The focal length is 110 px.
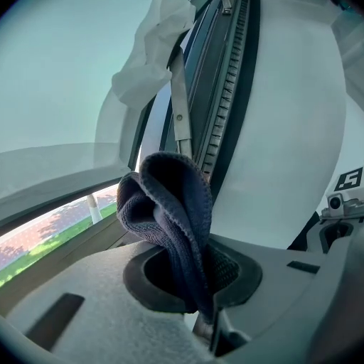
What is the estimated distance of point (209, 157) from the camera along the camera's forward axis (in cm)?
16.0

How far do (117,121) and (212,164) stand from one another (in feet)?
0.618

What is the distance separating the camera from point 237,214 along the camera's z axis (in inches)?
8.88

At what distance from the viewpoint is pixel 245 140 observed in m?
0.177

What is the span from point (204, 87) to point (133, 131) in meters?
0.149

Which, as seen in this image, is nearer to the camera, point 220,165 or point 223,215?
point 220,165

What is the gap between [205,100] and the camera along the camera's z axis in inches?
5.77

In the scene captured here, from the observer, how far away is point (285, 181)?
0.162 meters

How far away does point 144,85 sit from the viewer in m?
0.108

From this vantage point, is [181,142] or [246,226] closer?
[181,142]

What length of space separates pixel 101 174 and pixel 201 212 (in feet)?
0.637

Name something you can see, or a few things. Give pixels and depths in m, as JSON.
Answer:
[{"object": "dark blue cloth", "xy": [168, 212], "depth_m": 0.066}]

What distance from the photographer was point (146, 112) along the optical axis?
17.5 centimetres

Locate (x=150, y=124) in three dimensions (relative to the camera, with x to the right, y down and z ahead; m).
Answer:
(-0.066, -0.119, 0.201)

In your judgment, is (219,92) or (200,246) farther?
(219,92)

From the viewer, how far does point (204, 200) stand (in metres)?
0.075

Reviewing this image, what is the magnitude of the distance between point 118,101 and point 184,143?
0.448 feet

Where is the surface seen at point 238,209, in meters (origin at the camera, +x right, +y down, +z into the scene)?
(0.128, 0.063, 0.222)
